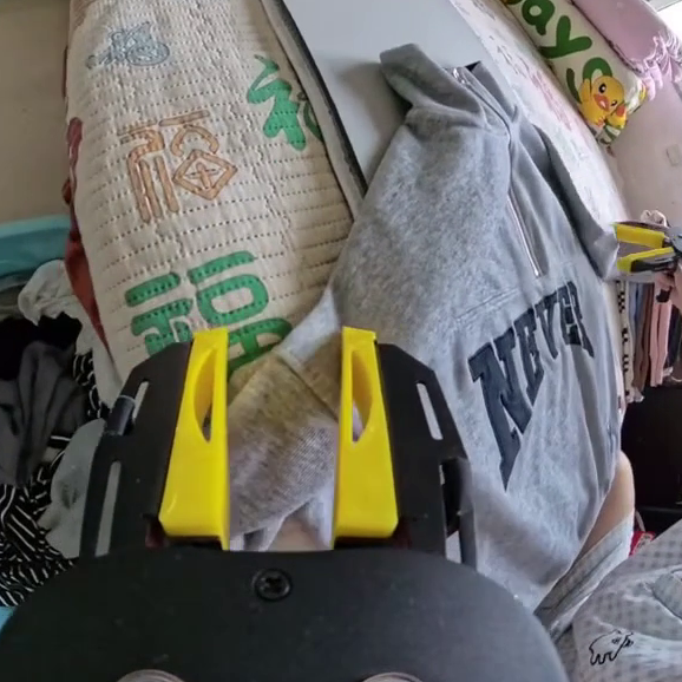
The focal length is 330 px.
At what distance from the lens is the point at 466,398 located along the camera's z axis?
0.248 m

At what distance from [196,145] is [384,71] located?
0.666 feet

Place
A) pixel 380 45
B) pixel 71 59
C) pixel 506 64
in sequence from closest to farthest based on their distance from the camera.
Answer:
pixel 71 59
pixel 380 45
pixel 506 64

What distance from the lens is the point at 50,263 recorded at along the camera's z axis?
0.319 meters

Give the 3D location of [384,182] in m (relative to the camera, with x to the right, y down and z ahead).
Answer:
(0.033, -0.111, 0.218)

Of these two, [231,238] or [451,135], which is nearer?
[231,238]

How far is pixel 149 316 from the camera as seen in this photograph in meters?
0.168

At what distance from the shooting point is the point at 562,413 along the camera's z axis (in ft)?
1.159

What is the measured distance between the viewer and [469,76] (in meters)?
0.299

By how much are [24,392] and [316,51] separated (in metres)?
0.529

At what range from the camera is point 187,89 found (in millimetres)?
181

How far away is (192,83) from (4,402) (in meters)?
0.439

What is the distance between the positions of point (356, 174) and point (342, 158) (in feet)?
0.052

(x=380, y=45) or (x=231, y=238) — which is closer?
(x=231, y=238)

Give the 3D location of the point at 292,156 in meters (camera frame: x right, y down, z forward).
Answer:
(-0.032, -0.134, 0.215)

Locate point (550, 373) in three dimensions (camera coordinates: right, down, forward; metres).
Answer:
(0.237, 0.038, 0.337)

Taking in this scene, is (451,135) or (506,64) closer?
(451,135)

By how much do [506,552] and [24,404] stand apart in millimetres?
594

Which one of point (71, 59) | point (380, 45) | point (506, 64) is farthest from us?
point (506, 64)

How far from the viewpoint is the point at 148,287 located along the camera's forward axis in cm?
16.8

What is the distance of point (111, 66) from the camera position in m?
0.158

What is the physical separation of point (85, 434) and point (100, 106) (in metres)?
0.370

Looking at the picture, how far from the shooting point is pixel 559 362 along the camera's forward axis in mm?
355
